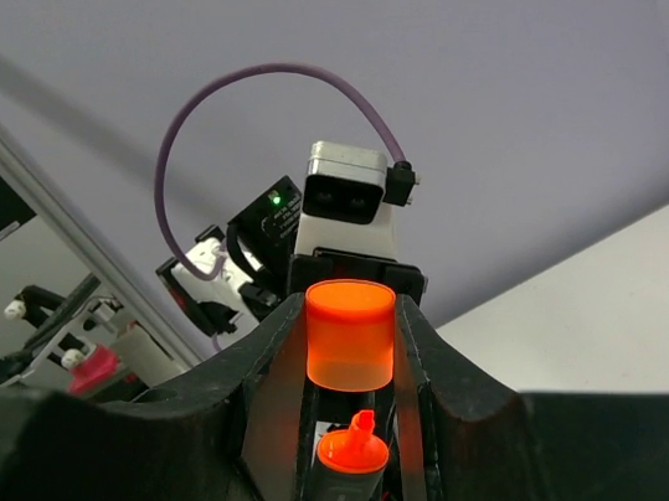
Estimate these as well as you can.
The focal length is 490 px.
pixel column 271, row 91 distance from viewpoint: 74.9 centimeters
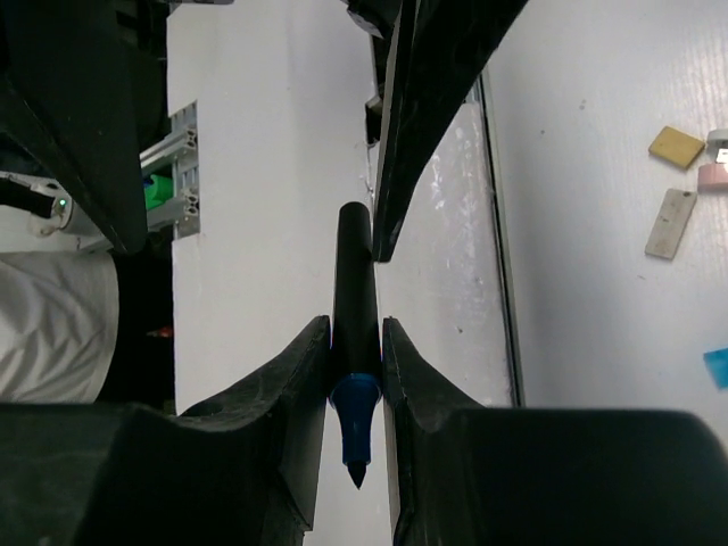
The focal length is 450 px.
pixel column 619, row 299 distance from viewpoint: 37.9 centimeters
